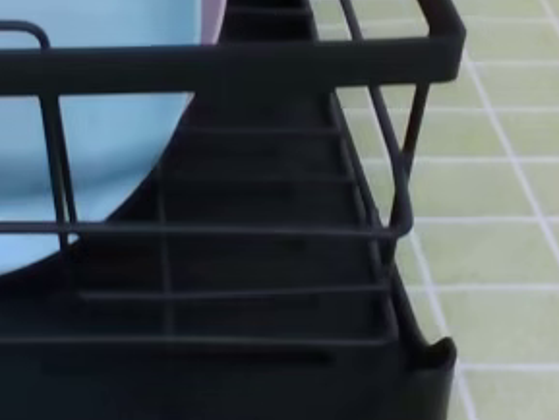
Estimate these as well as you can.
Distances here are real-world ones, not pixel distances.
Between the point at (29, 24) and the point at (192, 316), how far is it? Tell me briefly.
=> Close to 111 millimetres.
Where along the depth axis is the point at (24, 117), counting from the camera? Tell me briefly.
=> 365 millimetres, roughly.
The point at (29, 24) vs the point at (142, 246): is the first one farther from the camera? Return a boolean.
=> False
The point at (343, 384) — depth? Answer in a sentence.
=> It's about 363 millimetres away.
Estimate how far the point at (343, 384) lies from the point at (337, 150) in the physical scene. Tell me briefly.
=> roughly 141 millimetres
